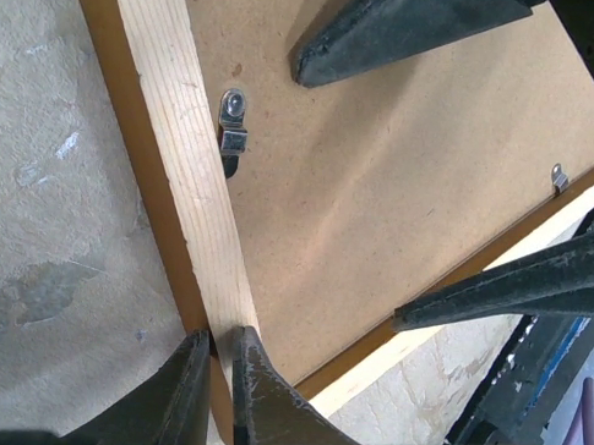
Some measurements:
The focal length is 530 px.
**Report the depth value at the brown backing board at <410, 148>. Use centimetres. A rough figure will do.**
around 19 cm

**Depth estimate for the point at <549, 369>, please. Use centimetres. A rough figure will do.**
around 37 cm

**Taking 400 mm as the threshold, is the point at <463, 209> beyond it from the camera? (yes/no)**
no

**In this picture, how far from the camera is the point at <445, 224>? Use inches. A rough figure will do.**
around 9 in

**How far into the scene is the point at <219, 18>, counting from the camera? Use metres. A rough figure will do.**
around 0.13 m

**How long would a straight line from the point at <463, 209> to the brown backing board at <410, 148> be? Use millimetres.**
around 50 mm

